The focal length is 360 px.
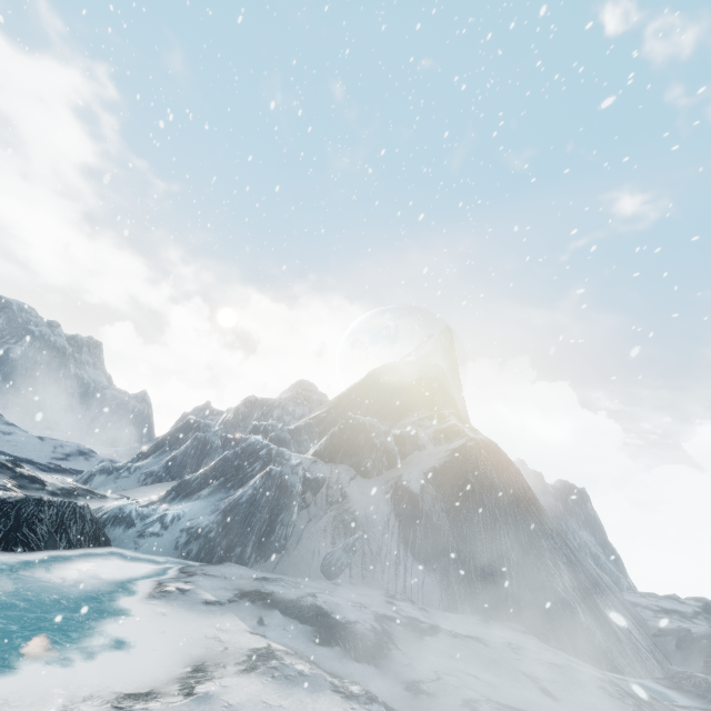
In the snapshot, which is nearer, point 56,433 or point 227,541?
point 227,541

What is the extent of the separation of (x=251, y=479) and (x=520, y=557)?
49.3 ft

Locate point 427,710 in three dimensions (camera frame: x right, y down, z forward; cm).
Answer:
(142, 703, 704)

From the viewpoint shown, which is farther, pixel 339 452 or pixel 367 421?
pixel 367 421

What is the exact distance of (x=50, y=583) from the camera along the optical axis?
9336mm

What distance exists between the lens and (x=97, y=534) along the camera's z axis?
1283 centimetres

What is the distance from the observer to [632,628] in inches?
735

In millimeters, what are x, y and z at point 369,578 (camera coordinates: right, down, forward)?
(624, 10005, 15969)

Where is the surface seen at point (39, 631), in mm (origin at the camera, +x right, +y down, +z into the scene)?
(-6175, 5393, 6945)

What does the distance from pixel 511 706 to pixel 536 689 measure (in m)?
2.71

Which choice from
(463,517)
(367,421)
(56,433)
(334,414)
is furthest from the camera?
(56,433)

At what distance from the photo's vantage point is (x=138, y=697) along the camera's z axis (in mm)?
5223

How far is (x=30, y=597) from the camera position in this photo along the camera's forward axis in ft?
27.2

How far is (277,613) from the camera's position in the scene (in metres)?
9.85

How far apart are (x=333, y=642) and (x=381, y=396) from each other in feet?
121

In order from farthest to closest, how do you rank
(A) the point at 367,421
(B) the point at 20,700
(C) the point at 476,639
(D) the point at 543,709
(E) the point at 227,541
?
1. (A) the point at 367,421
2. (E) the point at 227,541
3. (C) the point at 476,639
4. (D) the point at 543,709
5. (B) the point at 20,700

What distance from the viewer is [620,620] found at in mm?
18719

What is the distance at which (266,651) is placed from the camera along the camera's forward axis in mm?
7309

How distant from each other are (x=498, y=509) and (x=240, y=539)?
1466 cm

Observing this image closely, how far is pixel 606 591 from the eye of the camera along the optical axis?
20.5 meters

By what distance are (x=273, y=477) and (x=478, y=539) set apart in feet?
38.3

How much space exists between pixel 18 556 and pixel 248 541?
27.0 ft

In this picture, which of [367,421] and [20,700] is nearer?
[20,700]
